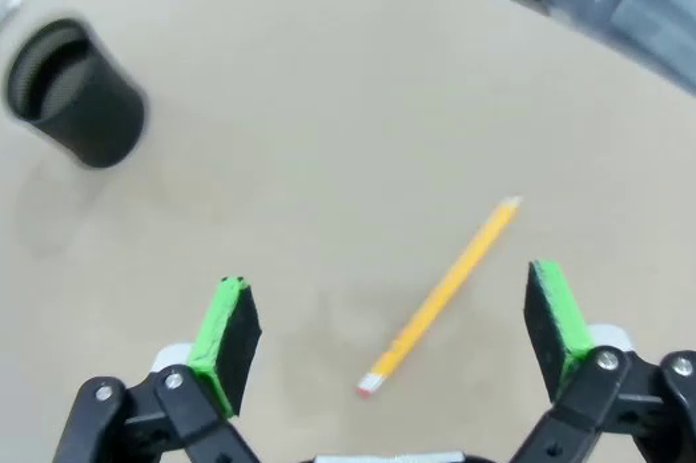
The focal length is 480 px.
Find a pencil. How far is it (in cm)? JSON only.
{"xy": [498, 220], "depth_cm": 34.5}
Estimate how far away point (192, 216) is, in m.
0.337
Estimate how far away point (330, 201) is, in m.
0.345
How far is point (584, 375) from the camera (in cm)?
8.5
